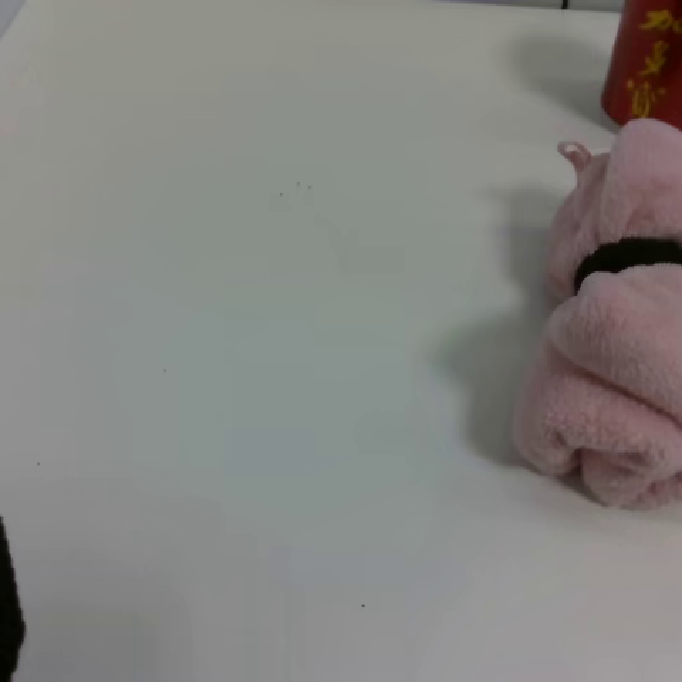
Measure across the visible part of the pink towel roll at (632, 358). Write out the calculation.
Actual size ≈ 17.5 cm
Edge pixels: (632, 120), (632, 509)
Size in pixels = 509 - 120 = 389 px
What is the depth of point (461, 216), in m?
0.50
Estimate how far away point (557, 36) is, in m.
0.61
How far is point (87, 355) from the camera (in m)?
0.45
